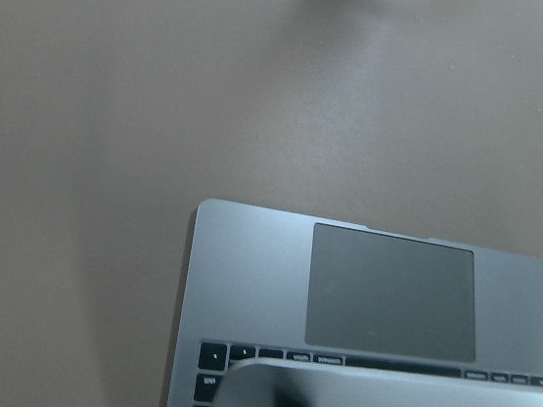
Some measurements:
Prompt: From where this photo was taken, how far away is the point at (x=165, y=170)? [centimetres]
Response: 31.7 centimetres

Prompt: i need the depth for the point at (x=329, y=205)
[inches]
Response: 13.7 inches

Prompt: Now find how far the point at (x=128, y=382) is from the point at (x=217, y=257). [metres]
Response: 0.094 metres

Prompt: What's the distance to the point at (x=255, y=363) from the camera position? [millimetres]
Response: 170 millimetres

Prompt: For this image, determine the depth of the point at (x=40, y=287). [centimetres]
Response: 27.9 centimetres

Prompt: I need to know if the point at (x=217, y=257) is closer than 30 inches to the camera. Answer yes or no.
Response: Yes

